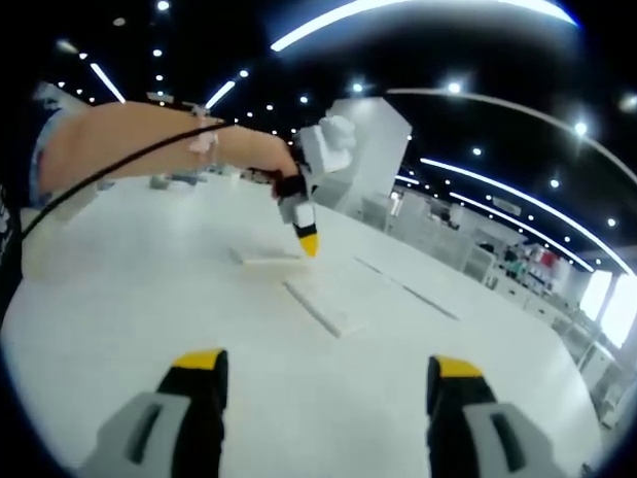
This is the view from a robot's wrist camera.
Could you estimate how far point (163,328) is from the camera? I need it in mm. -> About 111 mm
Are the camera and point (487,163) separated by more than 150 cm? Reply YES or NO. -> YES
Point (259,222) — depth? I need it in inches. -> About 18.8 in
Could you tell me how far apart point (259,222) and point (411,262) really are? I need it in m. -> About 0.451 m
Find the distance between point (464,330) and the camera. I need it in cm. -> About 26.2 cm
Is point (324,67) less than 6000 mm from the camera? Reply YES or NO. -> YES
